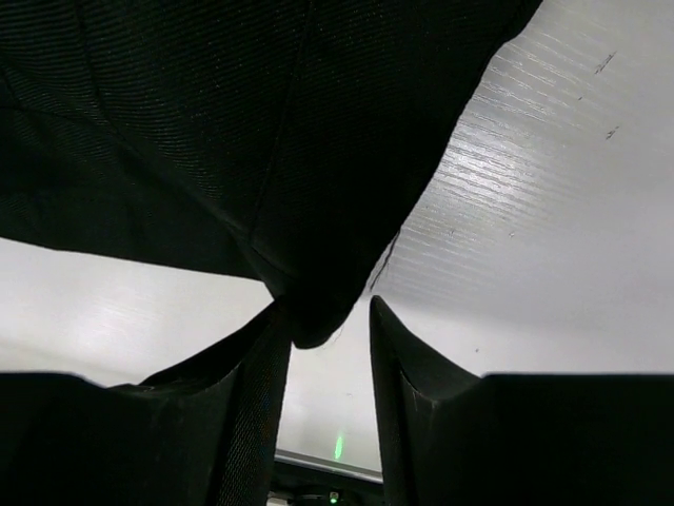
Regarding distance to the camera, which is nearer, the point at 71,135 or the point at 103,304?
the point at 71,135

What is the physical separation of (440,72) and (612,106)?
5.7 centimetres

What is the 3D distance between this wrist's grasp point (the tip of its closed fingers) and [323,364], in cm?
9.7

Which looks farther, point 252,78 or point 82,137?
point 82,137

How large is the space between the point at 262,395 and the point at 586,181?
0.398ft

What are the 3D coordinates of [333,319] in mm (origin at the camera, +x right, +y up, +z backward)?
(-5, -27, -159)

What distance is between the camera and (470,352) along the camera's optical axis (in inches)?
8.39

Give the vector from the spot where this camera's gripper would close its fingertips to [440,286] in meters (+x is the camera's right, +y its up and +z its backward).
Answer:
(0.047, 0.003, -0.030)

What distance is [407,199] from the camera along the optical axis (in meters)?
0.126

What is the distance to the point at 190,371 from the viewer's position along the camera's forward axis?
0.080 metres

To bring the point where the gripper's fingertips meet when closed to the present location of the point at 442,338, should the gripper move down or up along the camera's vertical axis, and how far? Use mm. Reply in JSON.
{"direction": "down", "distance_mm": 25}

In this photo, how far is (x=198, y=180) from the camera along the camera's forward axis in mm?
107

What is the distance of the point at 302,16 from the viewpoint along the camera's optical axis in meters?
0.087

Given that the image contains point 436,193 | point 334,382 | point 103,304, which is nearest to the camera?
point 436,193

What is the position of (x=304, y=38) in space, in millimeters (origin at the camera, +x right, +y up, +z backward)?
(-9, 46, -89)

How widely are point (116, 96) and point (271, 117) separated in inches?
1.31

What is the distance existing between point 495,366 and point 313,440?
0.163m

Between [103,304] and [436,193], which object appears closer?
[436,193]

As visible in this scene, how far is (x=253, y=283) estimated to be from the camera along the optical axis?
0.623 feet

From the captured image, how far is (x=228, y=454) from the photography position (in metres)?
0.072

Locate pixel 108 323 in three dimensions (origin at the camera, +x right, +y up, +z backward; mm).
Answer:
(-130, -40, -224)

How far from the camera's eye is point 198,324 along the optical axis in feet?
0.712

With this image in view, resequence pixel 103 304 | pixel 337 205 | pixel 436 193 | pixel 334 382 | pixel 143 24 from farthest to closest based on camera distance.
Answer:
pixel 334 382, pixel 103 304, pixel 436 193, pixel 337 205, pixel 143 24

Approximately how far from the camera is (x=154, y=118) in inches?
3.62

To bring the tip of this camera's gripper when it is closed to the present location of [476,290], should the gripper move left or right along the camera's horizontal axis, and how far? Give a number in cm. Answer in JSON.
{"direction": "right", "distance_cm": 6.2}

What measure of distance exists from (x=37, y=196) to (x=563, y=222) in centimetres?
19.8

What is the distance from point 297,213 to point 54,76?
0.065 meters
